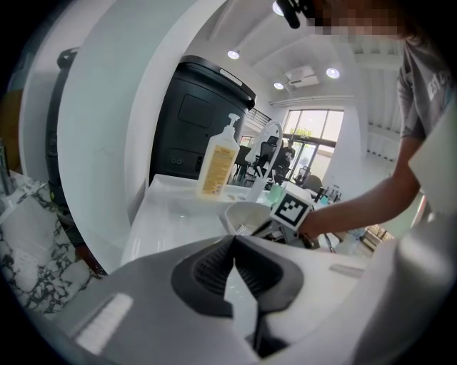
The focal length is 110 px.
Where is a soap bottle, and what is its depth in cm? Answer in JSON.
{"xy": [223, 148], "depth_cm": 33.1}
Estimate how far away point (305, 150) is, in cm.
476.7
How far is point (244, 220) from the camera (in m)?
0.456
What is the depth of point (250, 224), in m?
0.464
